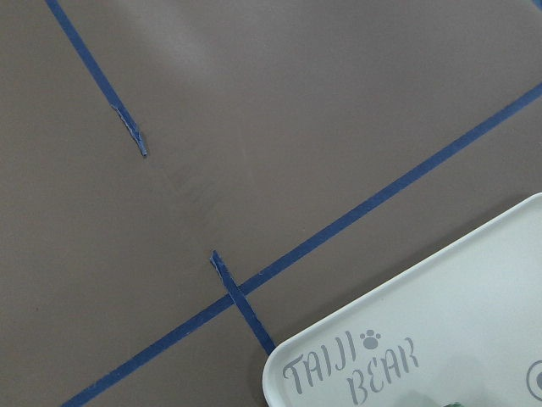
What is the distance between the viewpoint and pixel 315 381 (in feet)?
1.030

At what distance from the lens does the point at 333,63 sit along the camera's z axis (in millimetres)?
371

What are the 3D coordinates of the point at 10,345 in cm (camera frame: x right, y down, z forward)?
(-21.4, 11.4, 32.1)

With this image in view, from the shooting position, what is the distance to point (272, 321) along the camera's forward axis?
0.326m

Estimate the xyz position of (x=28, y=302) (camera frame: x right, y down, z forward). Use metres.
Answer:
(-0.203, 0.080, 0.327)

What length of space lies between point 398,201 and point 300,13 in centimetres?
20.3

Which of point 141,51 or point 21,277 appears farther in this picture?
point 141,51

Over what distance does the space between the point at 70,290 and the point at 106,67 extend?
0.670 feet

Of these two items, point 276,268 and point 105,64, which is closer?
point 276,268

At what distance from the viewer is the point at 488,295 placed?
329 mm

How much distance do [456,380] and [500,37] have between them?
1.036ft

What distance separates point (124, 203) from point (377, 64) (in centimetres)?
26.4

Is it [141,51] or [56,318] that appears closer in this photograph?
[56,318]

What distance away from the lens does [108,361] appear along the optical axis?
319mm

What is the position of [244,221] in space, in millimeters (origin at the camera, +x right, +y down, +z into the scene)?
(-24, 14, 342)

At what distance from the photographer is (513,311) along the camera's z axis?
32.6 cm

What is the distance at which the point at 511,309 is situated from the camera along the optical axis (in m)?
0.327

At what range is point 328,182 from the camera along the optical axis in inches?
13.73

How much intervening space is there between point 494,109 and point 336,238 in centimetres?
19.2

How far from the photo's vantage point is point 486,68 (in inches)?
14.60

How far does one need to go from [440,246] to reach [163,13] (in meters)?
0.335
